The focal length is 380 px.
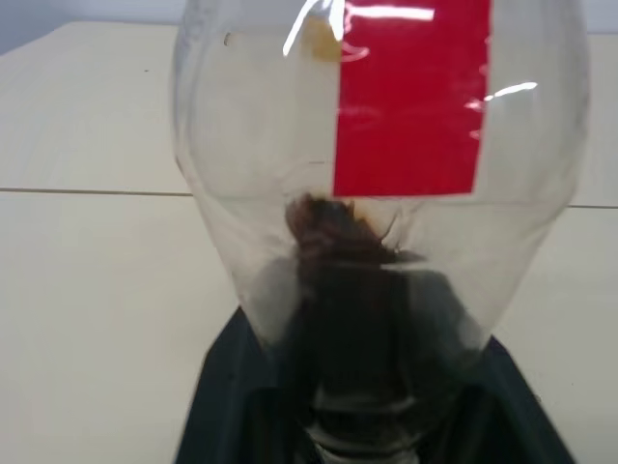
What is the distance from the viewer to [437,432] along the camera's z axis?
0.214 ft

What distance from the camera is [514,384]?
6.8cm

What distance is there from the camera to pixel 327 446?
0.218 feet

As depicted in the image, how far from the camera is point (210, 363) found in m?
0.07

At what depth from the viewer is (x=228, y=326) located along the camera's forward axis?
0.07 meters

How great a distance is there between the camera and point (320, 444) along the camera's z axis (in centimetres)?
6.7
